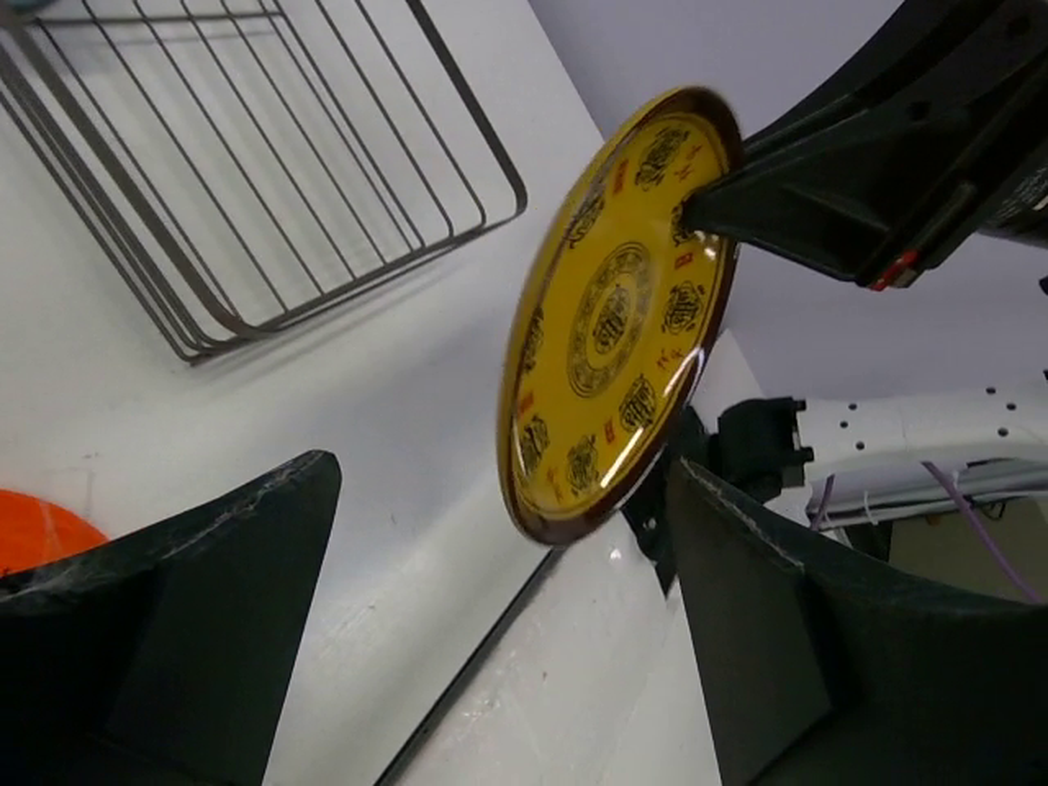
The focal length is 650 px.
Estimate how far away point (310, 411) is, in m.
0.407
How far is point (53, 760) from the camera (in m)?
0.066
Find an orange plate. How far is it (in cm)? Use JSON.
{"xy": [619, 310], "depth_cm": 23.2}
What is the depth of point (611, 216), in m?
0.201
